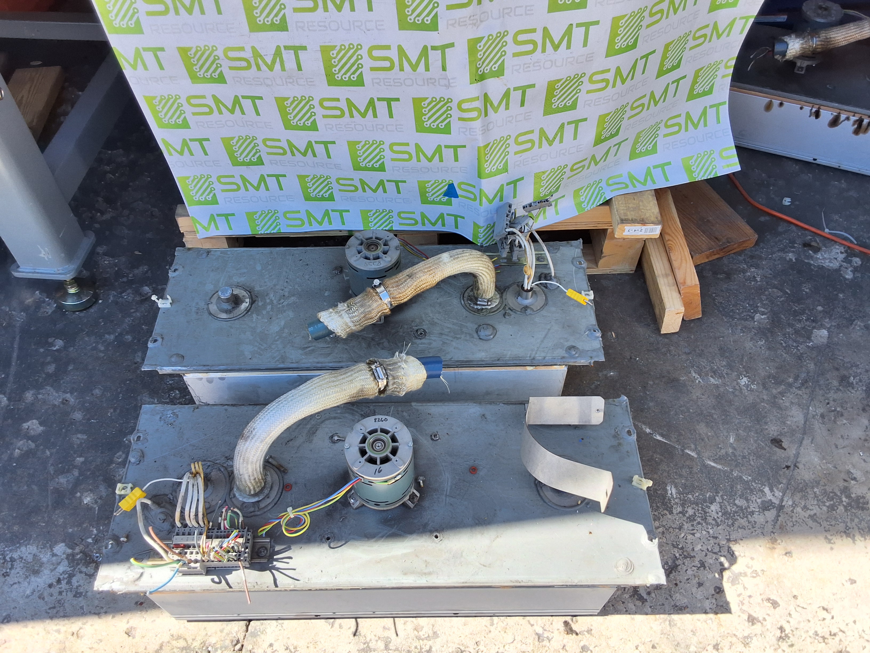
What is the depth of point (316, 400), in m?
1.070
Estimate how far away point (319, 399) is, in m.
1.070
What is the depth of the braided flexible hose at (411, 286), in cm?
130.8
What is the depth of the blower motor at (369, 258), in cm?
137.3
